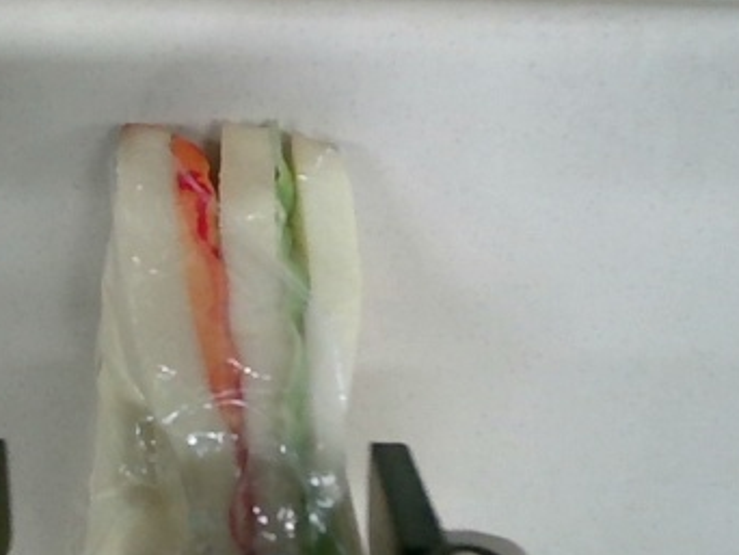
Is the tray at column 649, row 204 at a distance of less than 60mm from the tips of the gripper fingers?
No

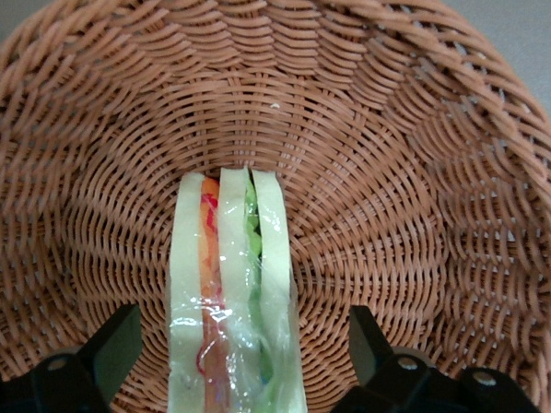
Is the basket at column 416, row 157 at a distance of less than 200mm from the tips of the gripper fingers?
Yes

